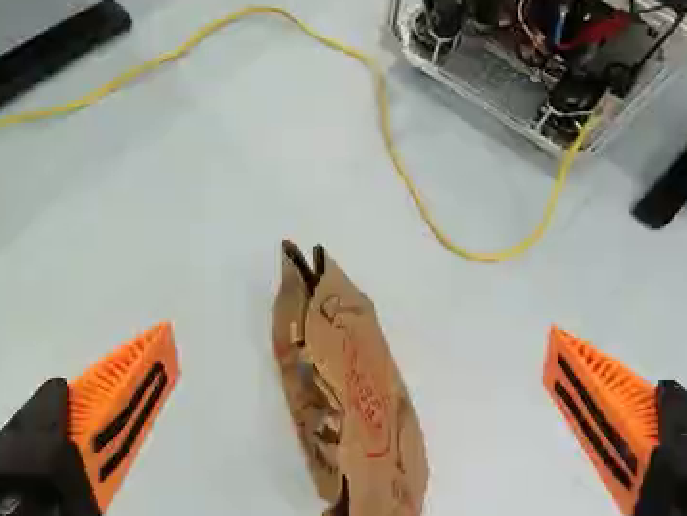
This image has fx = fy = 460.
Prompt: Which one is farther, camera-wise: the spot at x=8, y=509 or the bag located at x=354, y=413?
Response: bag located at x=354, y=413

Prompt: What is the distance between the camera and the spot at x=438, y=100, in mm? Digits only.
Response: 1016

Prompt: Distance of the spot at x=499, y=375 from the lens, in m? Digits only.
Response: 0.824

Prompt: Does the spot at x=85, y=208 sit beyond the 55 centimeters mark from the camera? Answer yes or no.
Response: Yes

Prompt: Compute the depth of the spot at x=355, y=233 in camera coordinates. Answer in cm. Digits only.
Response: 90.4

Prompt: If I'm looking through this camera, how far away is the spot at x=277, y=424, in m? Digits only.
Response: 0.783

